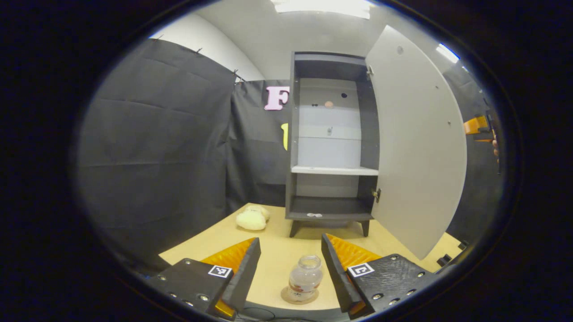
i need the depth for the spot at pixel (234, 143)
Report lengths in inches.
55.9

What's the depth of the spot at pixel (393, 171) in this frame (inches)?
15.3

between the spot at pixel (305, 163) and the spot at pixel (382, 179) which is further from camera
spot at pixel (305, 163)

